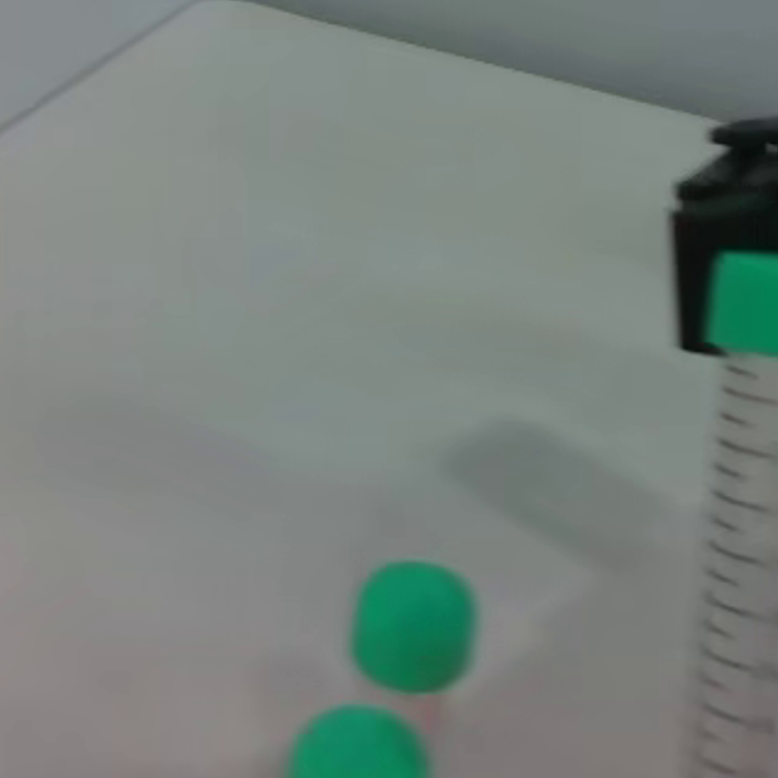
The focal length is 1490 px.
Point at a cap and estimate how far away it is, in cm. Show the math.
Pixel: (412, 642)
Endpoints: (414, 563), (414, 691)
Span in the image = 691 - 563 = 128 px
Actual span ≈ 2.1 cm
Distance from the camera = focal length * actual span / span in the image = 1490 * 2.1 / 128 = 24.4 cm
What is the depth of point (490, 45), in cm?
76.2
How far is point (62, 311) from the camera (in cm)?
50.3
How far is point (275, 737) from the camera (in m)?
0.36
